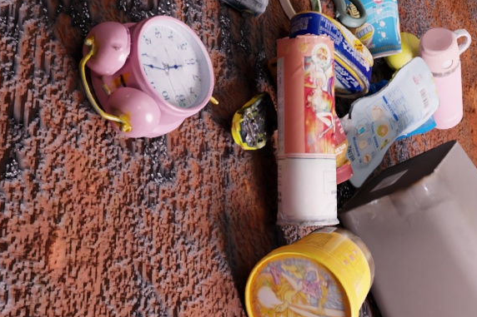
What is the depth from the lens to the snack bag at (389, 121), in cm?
106.5
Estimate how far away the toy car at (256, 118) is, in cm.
87.7
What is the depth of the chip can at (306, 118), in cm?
88.1
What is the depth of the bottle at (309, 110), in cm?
95.8
